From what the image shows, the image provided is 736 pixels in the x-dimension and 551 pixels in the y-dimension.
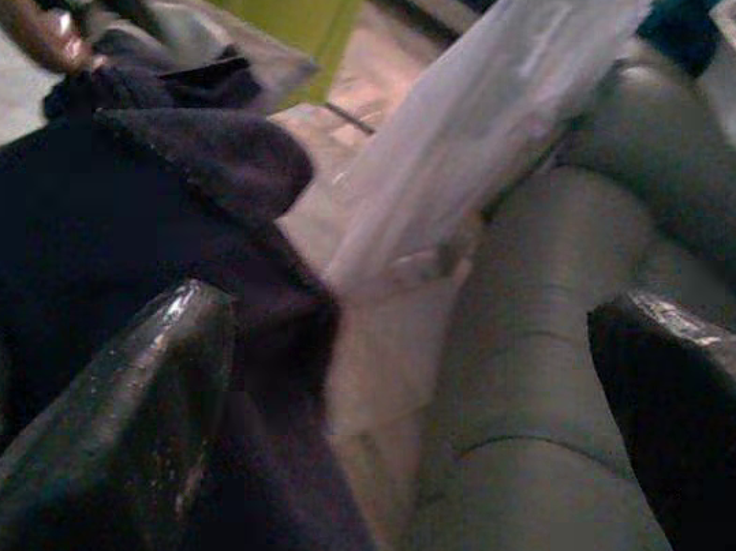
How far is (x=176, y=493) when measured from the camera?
2.87 inches

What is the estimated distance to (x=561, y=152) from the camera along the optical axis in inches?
39.06

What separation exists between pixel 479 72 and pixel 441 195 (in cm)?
25.3

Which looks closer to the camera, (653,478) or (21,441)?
(21,441)

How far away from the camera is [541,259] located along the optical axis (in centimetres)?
82.9

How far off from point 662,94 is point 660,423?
983mm

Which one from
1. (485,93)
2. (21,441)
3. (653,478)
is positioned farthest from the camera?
(485,93)

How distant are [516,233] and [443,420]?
1.102 feet

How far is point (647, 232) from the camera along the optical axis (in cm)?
87.2

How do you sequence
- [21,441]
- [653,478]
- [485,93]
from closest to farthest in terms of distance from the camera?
[21,441] < [653,478] < [485,93]

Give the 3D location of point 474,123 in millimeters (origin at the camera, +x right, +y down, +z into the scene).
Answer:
(169, -240, 861)

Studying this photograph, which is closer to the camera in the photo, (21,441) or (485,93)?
(21,441)

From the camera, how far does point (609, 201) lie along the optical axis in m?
0.87

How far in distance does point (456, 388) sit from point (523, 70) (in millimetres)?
499

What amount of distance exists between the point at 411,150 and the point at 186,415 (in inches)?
31.86

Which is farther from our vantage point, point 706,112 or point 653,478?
point 706,112

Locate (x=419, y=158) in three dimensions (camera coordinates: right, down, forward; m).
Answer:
(0.081, -0.182, 0.853)

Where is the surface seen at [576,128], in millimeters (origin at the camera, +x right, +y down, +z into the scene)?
(379, -265, 981)

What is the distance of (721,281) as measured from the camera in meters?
0.93

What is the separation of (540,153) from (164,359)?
109.5 cm

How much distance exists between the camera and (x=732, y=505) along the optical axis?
0.07 metres

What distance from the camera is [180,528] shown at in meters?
0.07

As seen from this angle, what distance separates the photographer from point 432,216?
3.375 feet
